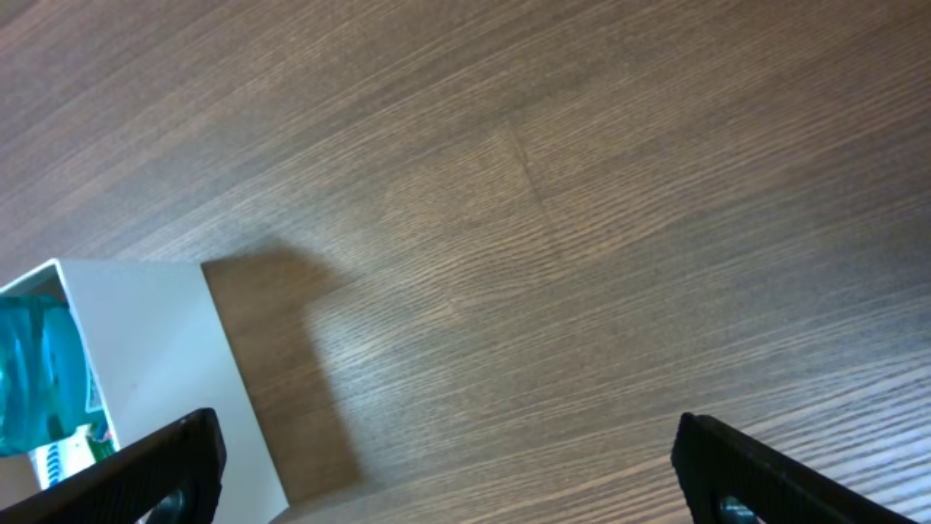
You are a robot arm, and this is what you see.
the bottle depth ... 22.9cm
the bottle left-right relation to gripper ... Left
